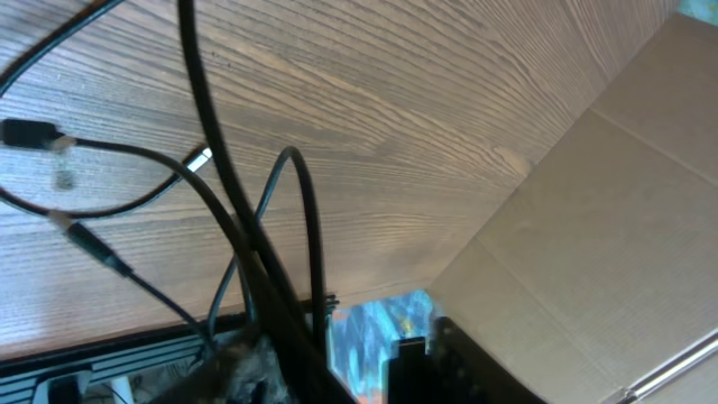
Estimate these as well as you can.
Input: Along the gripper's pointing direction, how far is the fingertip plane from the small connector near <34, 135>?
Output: Depth-wise, along the approach, the small connector near <34, 135> lies in front of the fingers by 6.3 inches.
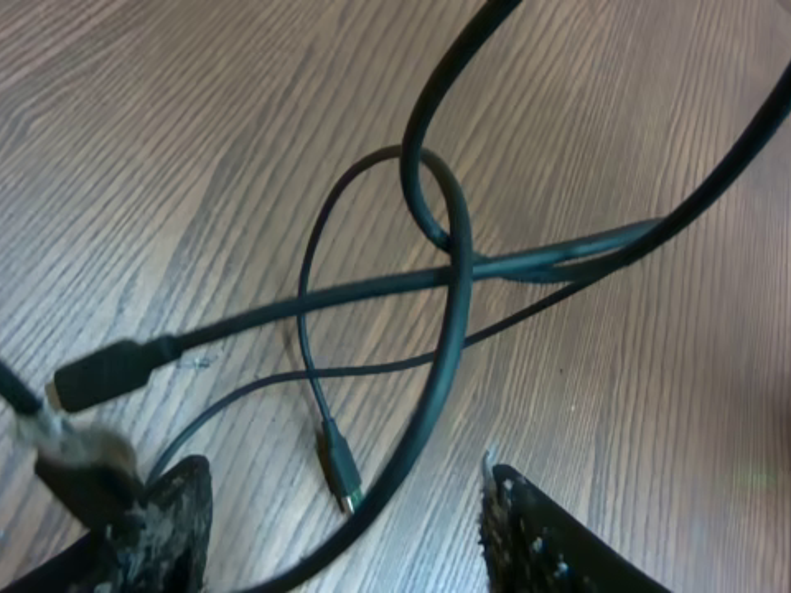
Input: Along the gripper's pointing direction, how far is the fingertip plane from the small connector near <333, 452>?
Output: Depth-wise, along the approach, the small connector near <333, 452> lies in front of the fingers by 5.3 inches.
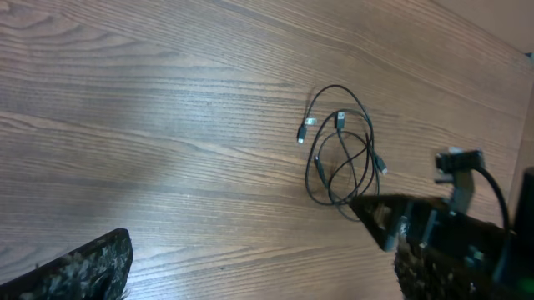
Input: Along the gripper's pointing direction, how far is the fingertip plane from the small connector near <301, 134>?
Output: Depth-wise, along the approach, the small connector near <301, 134> lies in front of the fingers by 14.5 inches.
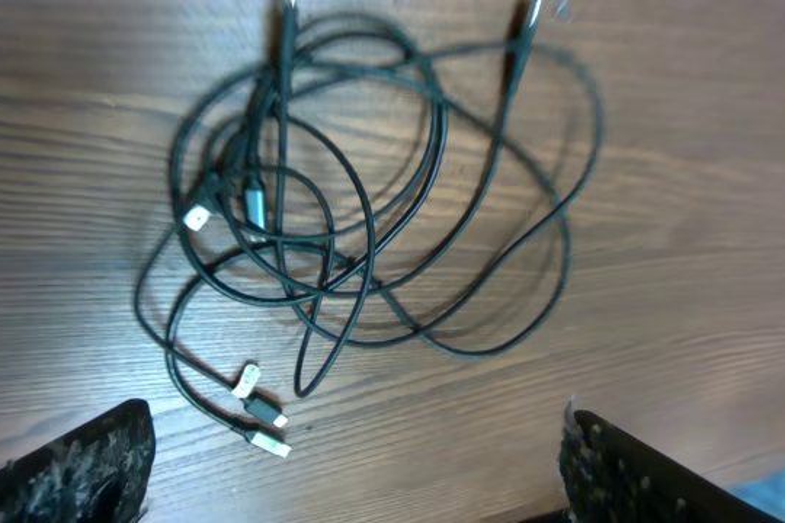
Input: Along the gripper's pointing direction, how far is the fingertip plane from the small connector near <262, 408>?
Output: Depth-wise, along the approach, the small connector near <262, 408> lies in front of the fingers by 5.9 inches.
